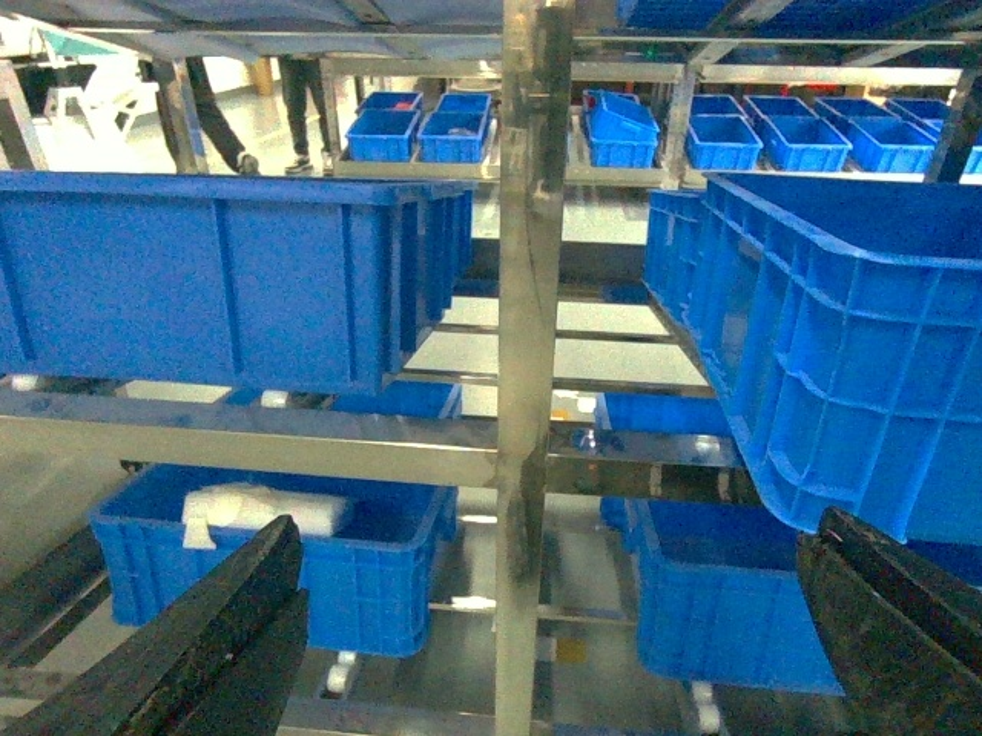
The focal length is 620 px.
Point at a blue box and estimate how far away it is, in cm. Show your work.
Position in the image: (267, 282)
Endpoints: (229, 385), (236, 178)
Apparent size = sqrt((236 - 229)**2 + (385 - 178)**2) = 207 px
Real size ~ 17.4 cm
Depth = focal length * real size / apparent size = 620 * 17.4 / 207 = 52.1 cm
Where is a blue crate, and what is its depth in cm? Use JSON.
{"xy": [840, 345], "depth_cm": 32.1}
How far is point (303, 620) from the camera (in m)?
0.11
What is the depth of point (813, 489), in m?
0.35
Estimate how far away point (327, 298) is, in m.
0.50
